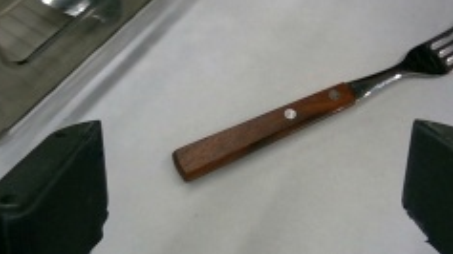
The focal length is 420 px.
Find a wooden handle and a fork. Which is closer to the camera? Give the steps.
Wooden handle: pixel (228, 146), depth ≈ 20.0 cm
Fork: pixel (444, 52), depth ≈ 23.9 cm
Depths: 20.0 < 23.9
Closer: wooden handle
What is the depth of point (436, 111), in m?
0.221
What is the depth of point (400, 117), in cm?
21.9
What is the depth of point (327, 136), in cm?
21.3
